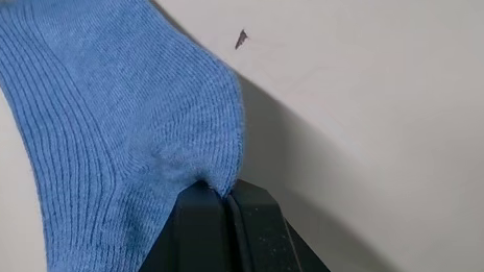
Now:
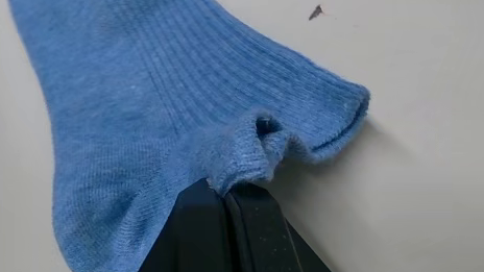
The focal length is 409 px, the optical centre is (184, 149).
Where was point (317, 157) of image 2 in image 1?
hidden
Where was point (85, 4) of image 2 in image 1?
[25, 82]
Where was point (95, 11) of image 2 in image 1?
[35, 87]
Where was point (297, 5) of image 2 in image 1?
[222, 35]
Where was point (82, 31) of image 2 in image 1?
[28, 110]
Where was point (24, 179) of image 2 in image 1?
[7, 271]
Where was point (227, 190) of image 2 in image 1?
on the gripper
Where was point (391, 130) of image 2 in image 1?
[336, 154]
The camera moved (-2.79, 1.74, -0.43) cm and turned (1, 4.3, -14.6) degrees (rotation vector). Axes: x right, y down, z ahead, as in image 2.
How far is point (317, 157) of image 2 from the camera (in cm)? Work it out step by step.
Match in image 1: hidden, so can't triangulate
Estimated depth ~ 10.9 cm
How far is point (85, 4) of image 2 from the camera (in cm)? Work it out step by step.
Match in image 1: (25, 82)
Lens distortion: small
Without the rotation = (25, 82) rotated by (-1, -4.3, 14.6) degrees = (12, 44)
Disparity in x = 12 - 85 = -73 px
Pixels from centre = 12 - 184 = -172 px
Depth = (focal length * move right - pixels from centre * move ahead) / disparity = (409 * (-2.79) - (-172) * (-0.43)) / (-73) = (-1141.11 - 73.96) / (-73) = -1215.07 / (-73) = 16.6 cm
